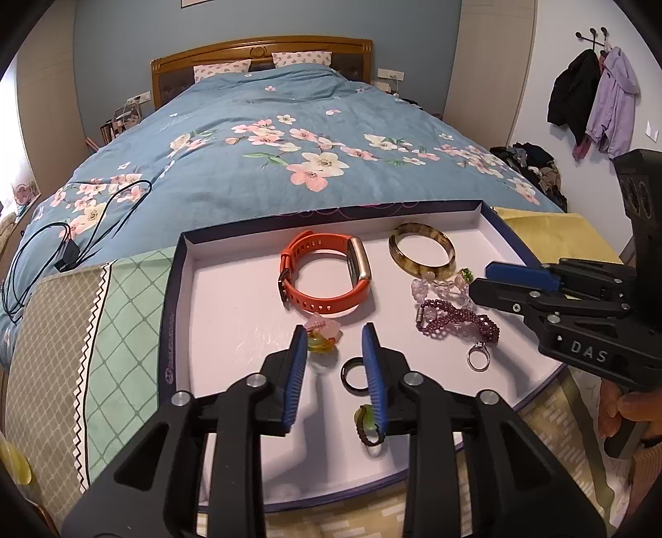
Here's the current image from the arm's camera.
Input: Which half of the photo, left or right, would you crop off to keep the part of the tray at (226, 316)?
a) left
b) right
Output: b
Input: The tray at (226, 316) would end up on which side, right or left, if the picture were turned through 360°?
a) left
b) right
Output: a
